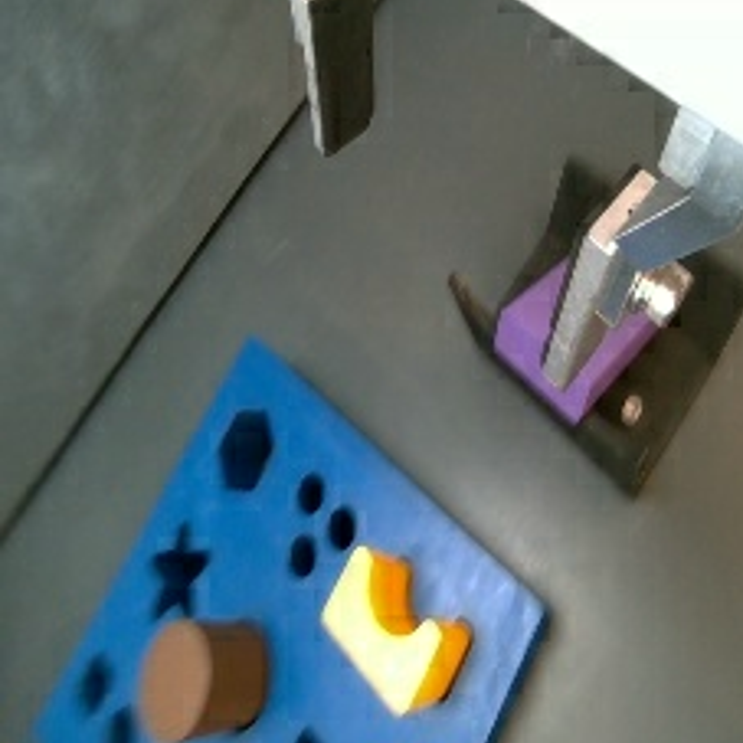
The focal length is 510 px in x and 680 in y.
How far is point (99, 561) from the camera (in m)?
0.402
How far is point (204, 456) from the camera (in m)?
0.336
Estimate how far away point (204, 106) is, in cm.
44.6
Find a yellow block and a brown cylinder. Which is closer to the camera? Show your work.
Yellow block: pixel (410, 666), depth ≈ 20.8 cm
Brown cylinder: pixel (198, 679), depth ≈ 23.7 cm
Compare the depths: 20.8 < 23.7
Closer to the camera: yellow block
